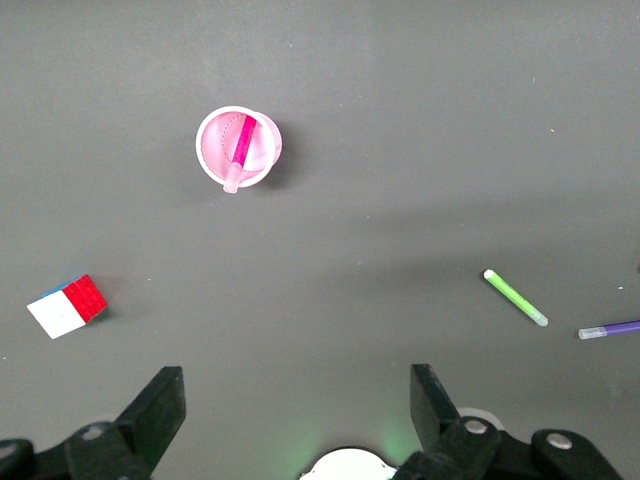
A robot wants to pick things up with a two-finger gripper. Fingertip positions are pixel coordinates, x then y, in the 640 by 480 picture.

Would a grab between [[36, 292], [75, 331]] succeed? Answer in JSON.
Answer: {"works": true}

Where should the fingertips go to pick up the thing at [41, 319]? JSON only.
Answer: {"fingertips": [[49, 284], [88, 327]]}

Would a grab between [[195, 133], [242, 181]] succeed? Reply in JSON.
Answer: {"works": false, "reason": "finger_hits_object"}

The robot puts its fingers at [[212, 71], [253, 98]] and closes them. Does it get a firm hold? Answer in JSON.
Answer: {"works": false, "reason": "finger_hits_object"}

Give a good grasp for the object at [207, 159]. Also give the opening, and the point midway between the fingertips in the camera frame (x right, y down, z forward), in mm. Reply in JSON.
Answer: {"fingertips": [[224, 143], [272, 186]], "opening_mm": 74, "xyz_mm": [-88, -93, 458]}

